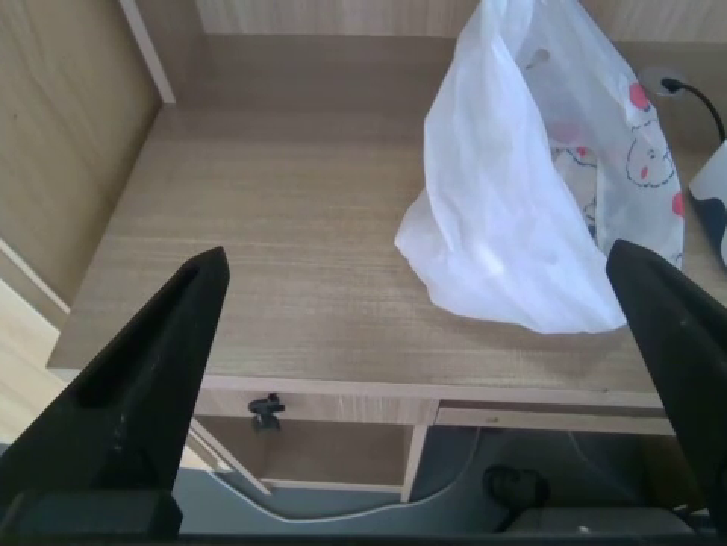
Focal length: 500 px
Please verify whether the lens is less than 600 mm from the desk @ [279, 287]. Answer: yes
How far are the point at [196, 207] and the desk @ [279, 287] from each other? Answer: 126 mm
How far away does the point at [28, 220] sit from the point where this was shot? Answer: 409 mm
Estimate depth: the point at [271, 241]. Answer: 452 mm
Based on this photo, what's the distance between the point at [28, 220] and the point at [271, 241]? Answer: 195 mm
Is the point at [196, 207] nearer the camera than the point at [362, 501] is? Answer: yes
Measure the point at [58, 223] to the point at [397, 226], straight line. Answer: 299 mm
